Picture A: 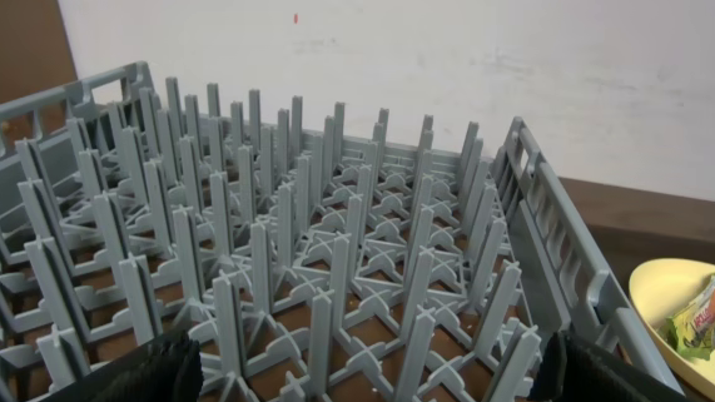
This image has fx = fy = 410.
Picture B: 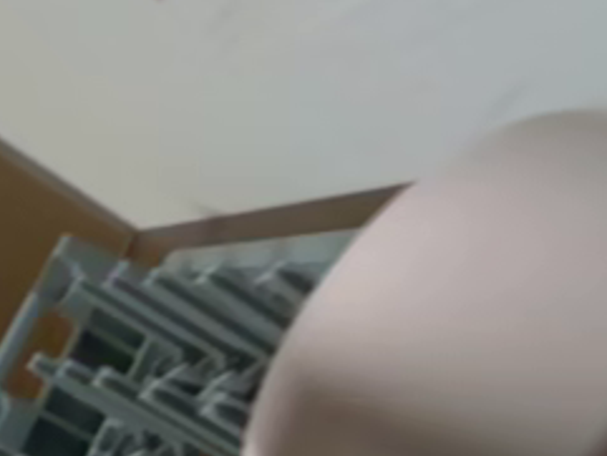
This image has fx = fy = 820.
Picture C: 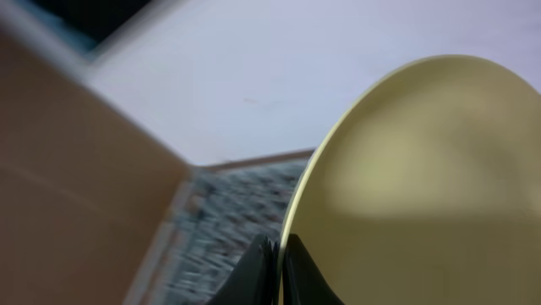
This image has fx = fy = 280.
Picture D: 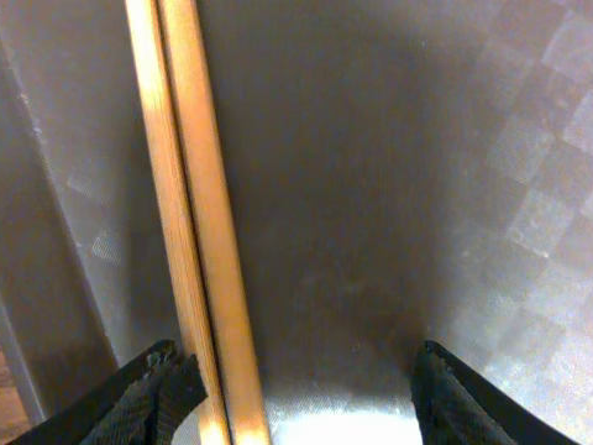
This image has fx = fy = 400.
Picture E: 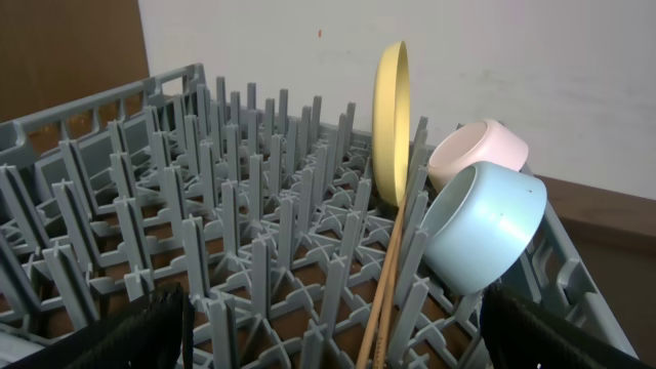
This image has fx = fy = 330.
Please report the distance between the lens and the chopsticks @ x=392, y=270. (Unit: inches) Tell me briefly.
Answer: Its depth is about 12 inches.
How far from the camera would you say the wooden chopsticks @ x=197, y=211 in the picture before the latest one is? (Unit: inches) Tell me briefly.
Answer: It's about 4 inches away.
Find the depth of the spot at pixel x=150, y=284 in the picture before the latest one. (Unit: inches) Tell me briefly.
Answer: Around 4 inches.
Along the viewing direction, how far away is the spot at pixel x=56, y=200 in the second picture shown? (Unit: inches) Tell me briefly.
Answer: That's 27 inches.
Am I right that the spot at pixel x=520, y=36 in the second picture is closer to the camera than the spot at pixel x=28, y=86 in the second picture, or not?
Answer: yes
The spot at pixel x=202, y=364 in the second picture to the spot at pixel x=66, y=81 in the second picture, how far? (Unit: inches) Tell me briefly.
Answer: It's about 8 inches.
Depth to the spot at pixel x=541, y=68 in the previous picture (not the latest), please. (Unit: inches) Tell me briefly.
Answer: Maybe 4 inches.
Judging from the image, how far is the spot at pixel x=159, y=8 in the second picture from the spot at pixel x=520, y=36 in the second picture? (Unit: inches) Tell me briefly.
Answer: 7 inches
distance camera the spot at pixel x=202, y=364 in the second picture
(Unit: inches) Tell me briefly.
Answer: Somewhere near 19 inches.
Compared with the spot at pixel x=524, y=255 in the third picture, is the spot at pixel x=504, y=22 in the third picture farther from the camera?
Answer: yes
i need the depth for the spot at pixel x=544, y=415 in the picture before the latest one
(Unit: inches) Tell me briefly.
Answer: Roughly 4 inches.
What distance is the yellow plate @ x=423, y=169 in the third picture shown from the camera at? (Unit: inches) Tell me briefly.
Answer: Looks like 6 inches.
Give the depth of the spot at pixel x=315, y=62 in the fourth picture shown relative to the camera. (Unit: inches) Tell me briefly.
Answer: It's 4 inches away.
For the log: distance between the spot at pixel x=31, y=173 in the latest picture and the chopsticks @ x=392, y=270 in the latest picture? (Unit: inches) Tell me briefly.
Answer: The distance is about 14 inches.
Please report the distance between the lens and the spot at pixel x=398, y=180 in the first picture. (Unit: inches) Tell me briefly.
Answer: Depth: 19 inches.
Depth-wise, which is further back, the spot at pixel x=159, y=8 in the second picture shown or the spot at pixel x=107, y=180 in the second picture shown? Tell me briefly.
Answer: I'd go with the spot at pixel x=107, y=180 in the second picture shown.
